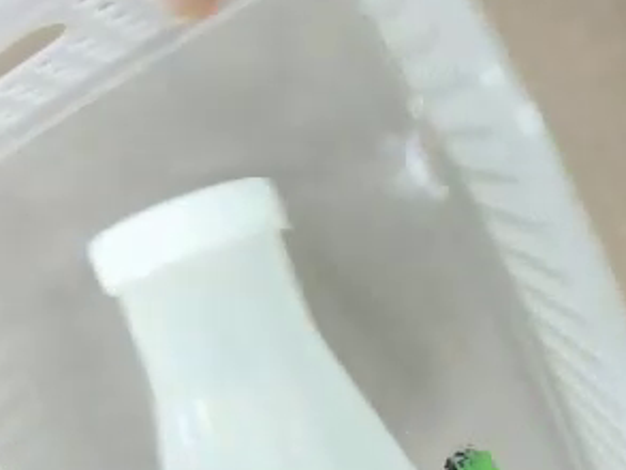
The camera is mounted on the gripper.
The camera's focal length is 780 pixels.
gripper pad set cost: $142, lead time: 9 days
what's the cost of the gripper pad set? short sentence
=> The gripper pad set costs $142.
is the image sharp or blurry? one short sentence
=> It's fairly soft and blurry overall.
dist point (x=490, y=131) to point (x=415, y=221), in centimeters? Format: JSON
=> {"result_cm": 5.6}
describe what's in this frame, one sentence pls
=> A white capped bottle lies in a white plastic basket or bin with a grey-looking bottom, with a bit of something green at the lower edge.
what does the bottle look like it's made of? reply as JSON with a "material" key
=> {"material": "plastic"}
